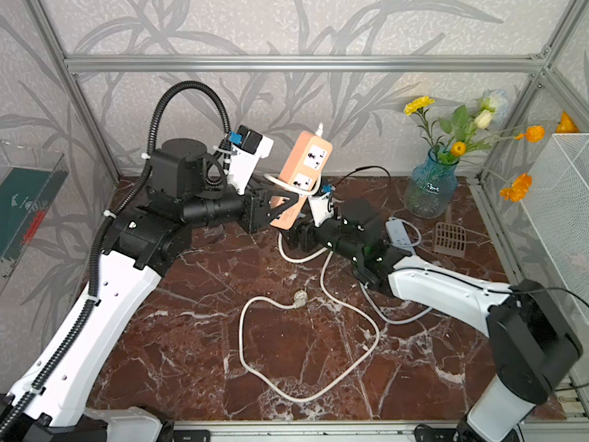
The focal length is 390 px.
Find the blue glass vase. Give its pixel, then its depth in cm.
(430, 189), 104.8 cm
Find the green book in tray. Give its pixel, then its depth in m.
(4, 226), 0.681 m
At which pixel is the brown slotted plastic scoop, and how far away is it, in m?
(450, 238), 1.051 m
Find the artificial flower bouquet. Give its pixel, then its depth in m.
(451, 139), 1.025 m
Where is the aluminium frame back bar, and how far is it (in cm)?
(234, 64), 137.5 cm
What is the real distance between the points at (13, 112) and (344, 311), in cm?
86.0
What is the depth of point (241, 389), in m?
0.83
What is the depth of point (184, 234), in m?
0.49
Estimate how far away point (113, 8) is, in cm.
87.9
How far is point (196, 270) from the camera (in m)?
1.02
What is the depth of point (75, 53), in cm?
95.1
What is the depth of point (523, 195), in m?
0.87
